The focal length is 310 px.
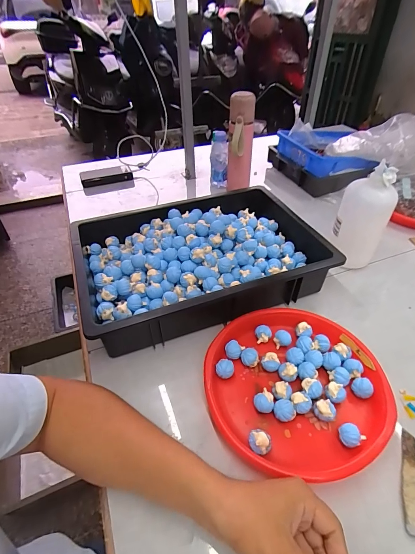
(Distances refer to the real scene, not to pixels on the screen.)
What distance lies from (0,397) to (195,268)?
326mm

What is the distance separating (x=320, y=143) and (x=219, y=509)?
1.023 m

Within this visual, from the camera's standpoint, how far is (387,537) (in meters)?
0.329

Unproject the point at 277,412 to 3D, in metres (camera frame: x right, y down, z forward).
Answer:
(0.094, 0.181, 0.408)

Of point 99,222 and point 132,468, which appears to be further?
point 99,222

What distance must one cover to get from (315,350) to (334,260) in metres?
0.161

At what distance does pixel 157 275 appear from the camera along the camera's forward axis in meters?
0.536

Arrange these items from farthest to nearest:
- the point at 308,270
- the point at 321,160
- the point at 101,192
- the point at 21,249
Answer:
1. the point at 21,249
2. the point at 101,192
3. the point at 321,160
4. the point at 308,270

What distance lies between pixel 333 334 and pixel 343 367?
57mm

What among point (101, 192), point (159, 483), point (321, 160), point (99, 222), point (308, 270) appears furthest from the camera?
point (101, 192)

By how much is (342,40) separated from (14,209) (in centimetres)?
256.1

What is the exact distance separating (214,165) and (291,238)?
381mm

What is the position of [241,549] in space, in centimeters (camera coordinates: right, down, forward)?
(3.0, 23.8, 26.8)

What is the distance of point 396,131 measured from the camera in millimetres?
867

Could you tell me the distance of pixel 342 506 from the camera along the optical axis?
0.354 meters

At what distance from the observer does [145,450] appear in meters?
0.332

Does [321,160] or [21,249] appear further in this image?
[21,249]

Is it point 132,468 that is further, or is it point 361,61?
point 361,61

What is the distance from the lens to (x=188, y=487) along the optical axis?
0.304 m

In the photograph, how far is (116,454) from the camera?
0.336 m

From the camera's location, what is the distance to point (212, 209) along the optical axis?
2.169 ft

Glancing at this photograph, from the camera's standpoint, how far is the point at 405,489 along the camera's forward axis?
35.6 cm

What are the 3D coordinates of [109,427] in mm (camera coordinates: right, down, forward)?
(-111, 171, 348)
